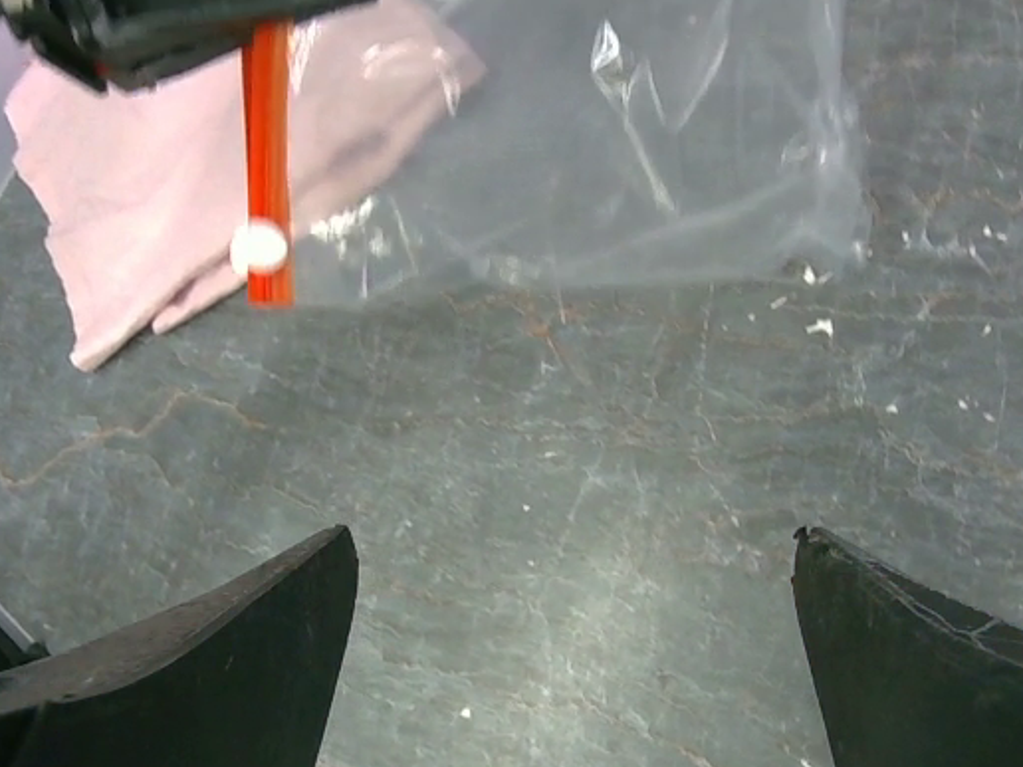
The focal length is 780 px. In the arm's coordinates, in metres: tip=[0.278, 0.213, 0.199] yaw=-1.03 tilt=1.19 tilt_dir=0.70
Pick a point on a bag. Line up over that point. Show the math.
Bag: pixel (641, 153)
Going straight down, the gripper lands at: (738, 603)
Offset right in the picture ≈ -0.035 m
Offset up in the picture ≈ 0.221 m
Picture right, in the arm's axes = (cos(yaw), sin(yaw)) = (cos(-1.03), sin(-1.03)) = (0.515, -0.857)
Picture up, in the arm's axes = (-sin(yaw), cos(yaw)) = (0.857, 0.515)
Move = offset right × picture right + offset up × picture up = -0.035 × (0.515, -0.857) + 0.221 × (0.857, 0.515) = (0.171, 0.144) m
Target = tip + move = (0.278, 0.213) + (0.171, 0.144) = (0.449, 0.357) m
Distance to move = √(0.171² + 0.144²) = 0.224 m
Lined up before moving (within 0.02 m)? 0.224 ≥ 0.02, so no
